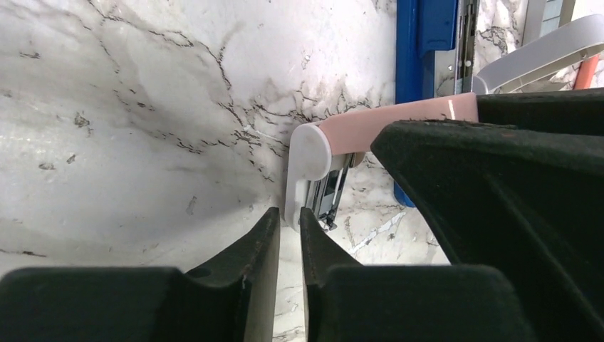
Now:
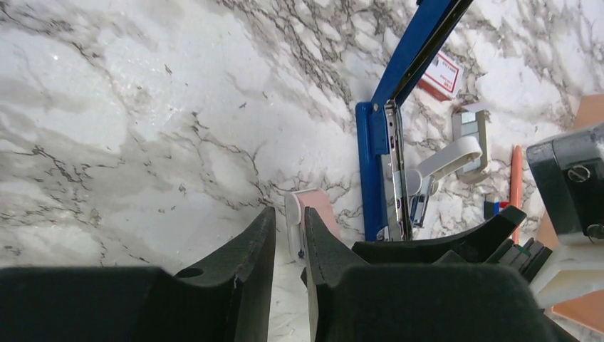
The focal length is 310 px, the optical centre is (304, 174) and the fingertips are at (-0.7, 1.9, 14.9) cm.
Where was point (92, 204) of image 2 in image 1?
out of view
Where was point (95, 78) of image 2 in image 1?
out of view
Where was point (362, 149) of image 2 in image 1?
[402, 42]
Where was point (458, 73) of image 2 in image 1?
out of view
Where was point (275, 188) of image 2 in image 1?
[262, 112]
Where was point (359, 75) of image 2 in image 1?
out of view
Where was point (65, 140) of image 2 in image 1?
out of view
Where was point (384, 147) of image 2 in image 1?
[447, 38]
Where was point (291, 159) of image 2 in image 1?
[289, 59]
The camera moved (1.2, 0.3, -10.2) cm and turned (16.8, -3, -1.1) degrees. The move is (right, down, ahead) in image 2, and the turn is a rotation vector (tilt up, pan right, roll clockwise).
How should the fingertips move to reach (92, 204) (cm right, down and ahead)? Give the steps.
Match in image 1: out of view, so can't triangulate
Estimated depth ~ 19.4 cm
Right of the camera ~ -13.5 cm
Down from the camera ~ 1.9 cm
Offset = (right, down, depth) - fingertips = (-13.5, 1.9, 19.4) - (-0.7, 1.9, 14.9) = (-12.8, 0.0, 4.5) cm
If I closed now, would that point be between the fingertips? no
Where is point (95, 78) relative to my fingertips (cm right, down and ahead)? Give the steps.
Match in image 1: out of view, so can't triangulate
Estimated depth ~ 18.8 cm
Right of the camera ~ -12.9 cm
Down from the camera ~ -5.9 cm
Offset = (right, down, depth) - fingertips = (-12.9, -5.9, 18.8) - (-0.7, 1.9, 14.9) = (-12.2, -7.8, 3.9) cm
If I closed now, would that point be between the fingertips? no
